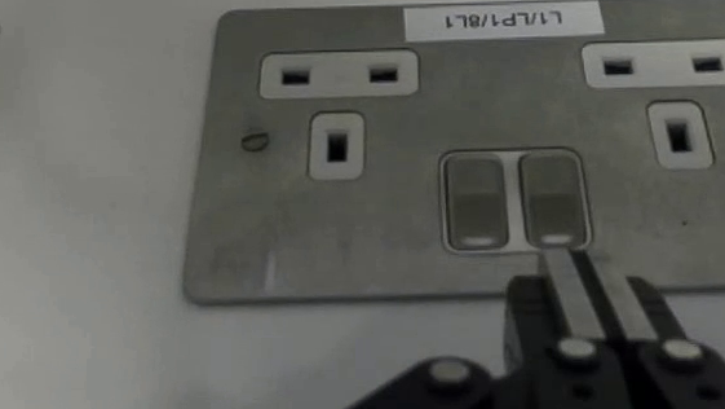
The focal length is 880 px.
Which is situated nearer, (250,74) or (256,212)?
(256,212)

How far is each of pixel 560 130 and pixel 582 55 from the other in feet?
0.082

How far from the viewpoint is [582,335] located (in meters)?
0.131

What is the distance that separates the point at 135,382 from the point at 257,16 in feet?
0.339

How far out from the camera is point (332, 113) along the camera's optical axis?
218mm

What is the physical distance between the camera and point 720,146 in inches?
8.05

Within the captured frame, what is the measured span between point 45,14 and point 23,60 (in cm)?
1.6

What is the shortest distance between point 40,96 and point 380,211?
95 millimetres

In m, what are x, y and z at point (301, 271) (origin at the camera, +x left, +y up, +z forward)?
(0.013, -0.015, 0.195)

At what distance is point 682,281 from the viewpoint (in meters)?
0.186

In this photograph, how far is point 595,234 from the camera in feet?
0.637

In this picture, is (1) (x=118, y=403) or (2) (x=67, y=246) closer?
(1) (x=118, y=403)

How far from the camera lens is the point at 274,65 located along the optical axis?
0.747ft

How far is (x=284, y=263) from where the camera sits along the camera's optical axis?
0.196m

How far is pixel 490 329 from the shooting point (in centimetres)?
18.6

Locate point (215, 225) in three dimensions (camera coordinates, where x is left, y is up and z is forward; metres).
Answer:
(0.033, -0.005, 0.203)

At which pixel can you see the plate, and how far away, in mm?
(521, 100), 215 mm

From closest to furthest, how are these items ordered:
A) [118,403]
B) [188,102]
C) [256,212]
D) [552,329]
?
[552,329]
[118,403]
[256,212]
[188,102]
